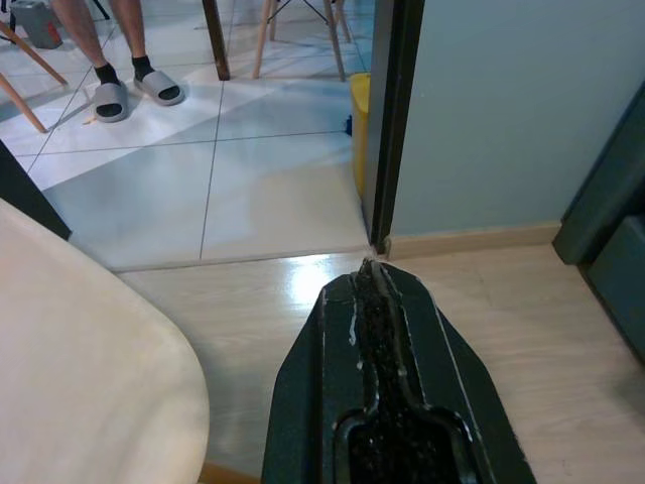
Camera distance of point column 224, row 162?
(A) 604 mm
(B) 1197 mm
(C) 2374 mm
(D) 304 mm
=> B
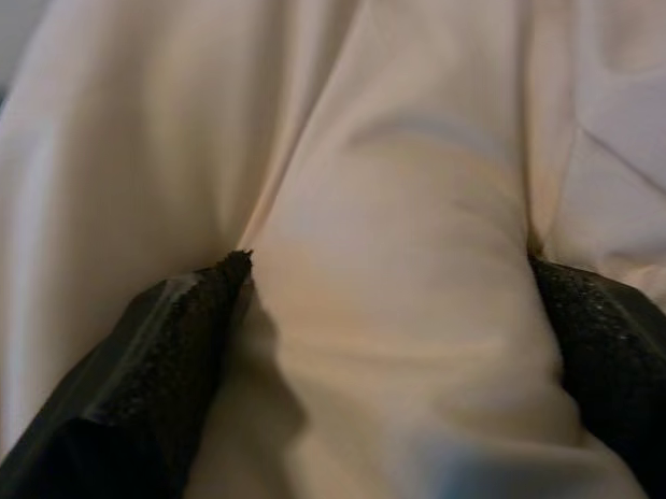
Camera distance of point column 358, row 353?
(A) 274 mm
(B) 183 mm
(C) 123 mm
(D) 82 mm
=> D
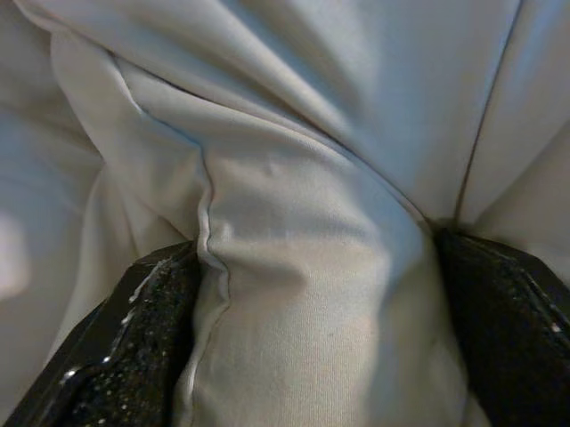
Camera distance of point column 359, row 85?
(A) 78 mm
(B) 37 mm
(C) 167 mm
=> A
